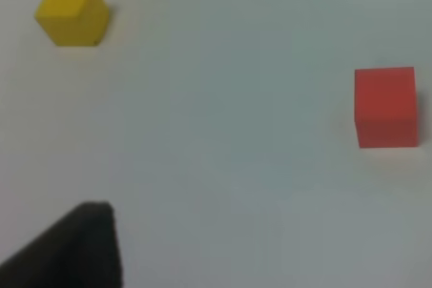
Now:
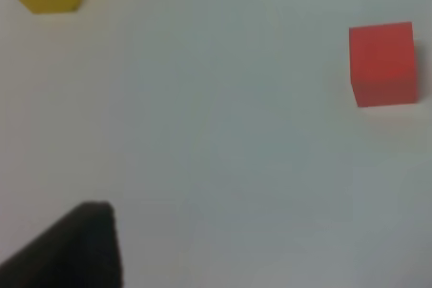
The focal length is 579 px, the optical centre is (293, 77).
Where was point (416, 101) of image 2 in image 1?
[416, 145]
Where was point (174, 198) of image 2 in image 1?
[178, 225]
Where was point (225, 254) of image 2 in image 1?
[224, 281]
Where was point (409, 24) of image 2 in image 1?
[411, 69]
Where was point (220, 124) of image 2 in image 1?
[227, 156]
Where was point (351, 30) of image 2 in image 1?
[357, 71]
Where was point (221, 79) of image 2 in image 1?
[231, 114]
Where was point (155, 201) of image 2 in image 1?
[159, 227]
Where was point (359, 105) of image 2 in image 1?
[360, 146]
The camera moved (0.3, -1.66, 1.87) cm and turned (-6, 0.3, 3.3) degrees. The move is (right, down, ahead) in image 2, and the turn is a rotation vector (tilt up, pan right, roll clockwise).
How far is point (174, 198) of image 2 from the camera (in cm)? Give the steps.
Same point in image 1: (178, 225)
Lens distortion: small
Without the rotation = (178, 225) rotated by (6, -0.3, -3.3) degrees = (184, 168)
Parallax in y = 168 − 198 = -30 px
Pixels from centre = 168 − 77 = 91 px
Depth = (focal length × move down − pixels from centre × move ahead) / parallax = (579 × (-1.66) − 91 × 1.87) / (-30) = (-961.14 − 170.17) / (-30) = -1131.31 / (-30) = 37.7 cm
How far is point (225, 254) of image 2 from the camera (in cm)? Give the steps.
Same point in image 1: (224, 281)
Lens distortion: small
Without the rotation = (224, 281) rotated by (6, -0.3, -3.3) degrees = (233, 219)
Parallax in y = 219 − 254 = -35 px
Pixels from centre = 219 − 77 = 142 px
Depth = (focal length × move down − pixels from centre × move ahead) / parallax = (579 × (-1.66) − 142 × 1.87) / (-35) = (-961.14 − 265.54) / (-35) = -1226.68 / (-35) = 35.0 cm
